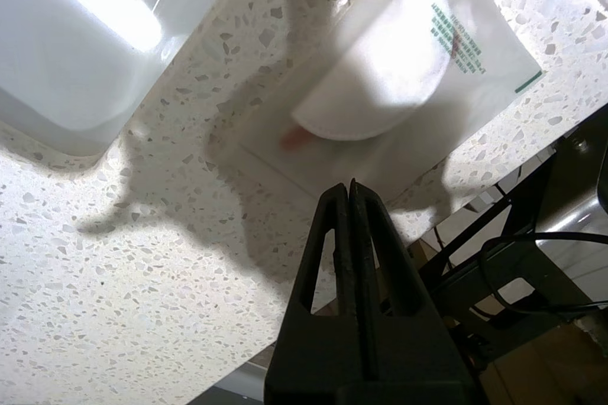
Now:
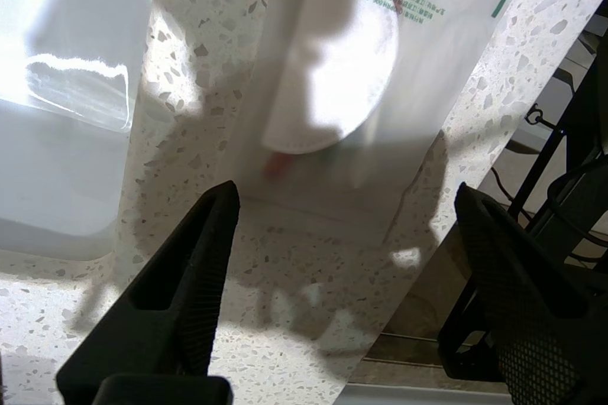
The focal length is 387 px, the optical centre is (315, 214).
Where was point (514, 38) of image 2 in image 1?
[521, 114]
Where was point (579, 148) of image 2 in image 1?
[517, 220]
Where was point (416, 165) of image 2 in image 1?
[405, 184]
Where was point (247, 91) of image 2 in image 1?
[299, 64]
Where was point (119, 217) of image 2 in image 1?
[128, 127]
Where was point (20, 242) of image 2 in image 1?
[5, 110]
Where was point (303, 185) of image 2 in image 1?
[307, 164]
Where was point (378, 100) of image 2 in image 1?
[402, 119]
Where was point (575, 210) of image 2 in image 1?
[495, 269]
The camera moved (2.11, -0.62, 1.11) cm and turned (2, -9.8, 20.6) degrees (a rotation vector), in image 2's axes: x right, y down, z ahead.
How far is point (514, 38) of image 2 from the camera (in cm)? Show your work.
Match in image 1: (521, 114)
Lens distortion: small
Corrected for the turn = (521, 114) rotated by (-2, 9.8, -20.6) degrees = (557, 34)
Disparity in x = 557 - 514 = 43 px
Pixels from centre = 557 - 315 = 242 px
Depth = (focal length × move right - pixels from centre × move ahead) / disparity = (387 × 2.11 - 242 × 1.11) / 43 = (816.57 - 268.62) / 43 = 547.95 / 43 = 12.7 cm
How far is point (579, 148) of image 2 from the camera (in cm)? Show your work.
Match in image 1: (517, 220)
Lens distortion: small
Corrected for the turn = (517, 220) rotated by (-2, 9.8, -20.6) degrees = (598, 143)
Disparity in x = 598 - 579 = 19 px
Pixels from centre = 598 - 315 = 283 px
Depth = (focal length × move right - pixels from centre × move ahead) / disparity = (387 × 2.11 - 283 × 1.11) / 19 = (816.57 - 314.13) / 19 = 502.44 / 19 = 26.4 cm
